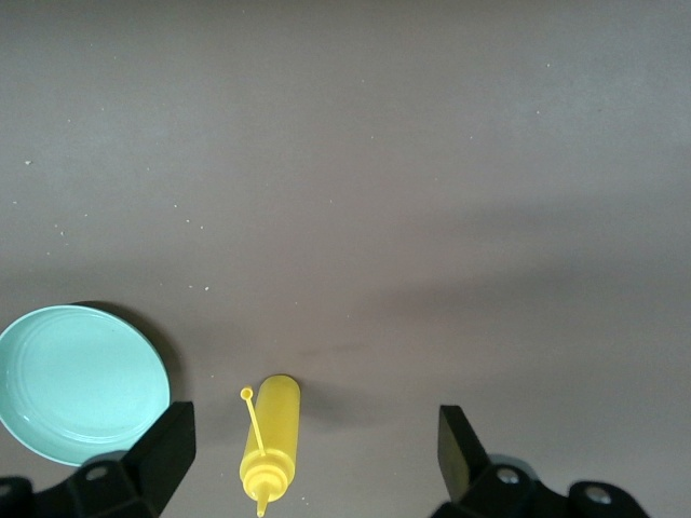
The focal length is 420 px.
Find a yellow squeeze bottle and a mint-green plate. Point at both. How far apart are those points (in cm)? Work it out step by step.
Yellow squeeze bottle: pixel (267, 466), depth: about 34.8 cm
Mint-green plate: pixel (84, 387), depth: about 48.4 cm
Offset across the image: about 24.1 cm
Depth offset = 48.4 - 34.8 = 13.6 cm
Total distance = sqrt(offset across the image^2 + depth offset^2) = sqrt(24.1^2 + 13.6^2) = 27.7 cm
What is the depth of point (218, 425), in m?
0.504
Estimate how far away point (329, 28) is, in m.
0.409
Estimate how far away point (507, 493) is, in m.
0.097
